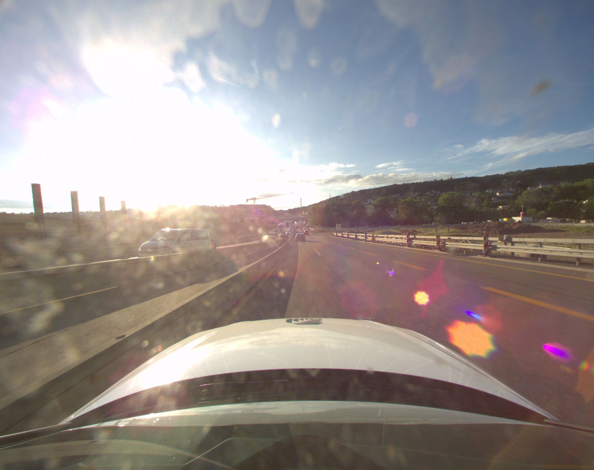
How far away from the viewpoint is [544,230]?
69.5 metres

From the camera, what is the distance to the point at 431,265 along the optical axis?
9.93 m

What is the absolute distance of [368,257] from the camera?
44.9 ft

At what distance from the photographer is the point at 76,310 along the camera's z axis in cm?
469

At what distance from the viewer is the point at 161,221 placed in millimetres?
35850

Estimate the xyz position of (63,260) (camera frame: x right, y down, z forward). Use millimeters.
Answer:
(-14697, 1657, 13728)

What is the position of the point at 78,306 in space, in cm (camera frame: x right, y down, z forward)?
(-498, 160, 497)

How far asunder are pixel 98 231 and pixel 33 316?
86.1ft

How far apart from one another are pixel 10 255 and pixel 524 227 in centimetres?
10743

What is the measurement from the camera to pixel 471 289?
19.1ft

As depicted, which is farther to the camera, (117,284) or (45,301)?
(117,284)

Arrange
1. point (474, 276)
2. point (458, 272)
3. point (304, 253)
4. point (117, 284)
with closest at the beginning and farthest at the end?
point (117, 284) → point (474, 276) → point (458, 272) → point (304, 253)

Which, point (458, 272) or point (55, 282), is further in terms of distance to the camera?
point (458, 272)

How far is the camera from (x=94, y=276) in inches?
243

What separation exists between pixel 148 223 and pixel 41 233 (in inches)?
577

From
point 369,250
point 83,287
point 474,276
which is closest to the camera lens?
point 83,287

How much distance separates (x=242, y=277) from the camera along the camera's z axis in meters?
5.85

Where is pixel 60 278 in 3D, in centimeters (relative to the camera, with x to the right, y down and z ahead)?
(-588, 107, 543)

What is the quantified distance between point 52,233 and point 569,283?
106ft

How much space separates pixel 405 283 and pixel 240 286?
472 cm

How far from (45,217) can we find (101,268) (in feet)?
69.5

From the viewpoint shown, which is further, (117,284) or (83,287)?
(117,284)

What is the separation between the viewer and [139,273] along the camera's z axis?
751 cm
